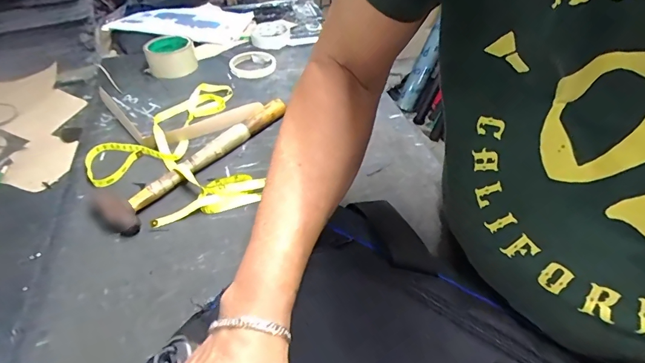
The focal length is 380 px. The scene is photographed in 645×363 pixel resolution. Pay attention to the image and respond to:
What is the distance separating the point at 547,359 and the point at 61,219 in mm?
546

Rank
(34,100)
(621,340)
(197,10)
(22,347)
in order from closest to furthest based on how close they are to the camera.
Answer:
(621,340) < (22,347) < (34,100) < (197,10)

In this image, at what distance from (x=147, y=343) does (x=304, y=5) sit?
38.49 inches

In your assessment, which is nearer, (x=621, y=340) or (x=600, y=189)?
(x=600, y=189)

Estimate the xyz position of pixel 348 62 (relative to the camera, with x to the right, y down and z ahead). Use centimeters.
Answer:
(2.2, -10.0, 32.0)

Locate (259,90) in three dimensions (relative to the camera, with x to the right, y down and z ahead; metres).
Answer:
(-0.113, -0.164, 0.690)

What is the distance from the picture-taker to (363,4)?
28.8 centimetres

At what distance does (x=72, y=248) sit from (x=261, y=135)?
0.949 feet

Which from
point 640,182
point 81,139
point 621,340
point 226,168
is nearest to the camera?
point 640,182

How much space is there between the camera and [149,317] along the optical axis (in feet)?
1.241

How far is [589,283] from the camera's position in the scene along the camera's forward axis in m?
0.265

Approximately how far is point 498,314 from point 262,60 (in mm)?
634

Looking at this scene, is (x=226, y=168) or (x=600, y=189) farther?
(x=226, y=168)

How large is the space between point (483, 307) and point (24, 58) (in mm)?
965

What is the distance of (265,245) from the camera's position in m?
0.291

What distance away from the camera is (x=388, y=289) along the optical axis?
36.4 cm

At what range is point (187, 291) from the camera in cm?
40.0

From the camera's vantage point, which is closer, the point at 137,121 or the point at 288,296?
the point at 288,296

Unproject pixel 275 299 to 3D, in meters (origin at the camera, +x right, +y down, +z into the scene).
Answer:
(-0.034, 0.084, 0.272)

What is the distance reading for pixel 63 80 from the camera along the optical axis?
30.03 inches

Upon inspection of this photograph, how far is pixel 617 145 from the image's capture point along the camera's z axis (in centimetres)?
23.8

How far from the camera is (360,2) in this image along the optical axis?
28.8 centimetres

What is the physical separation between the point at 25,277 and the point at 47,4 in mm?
571
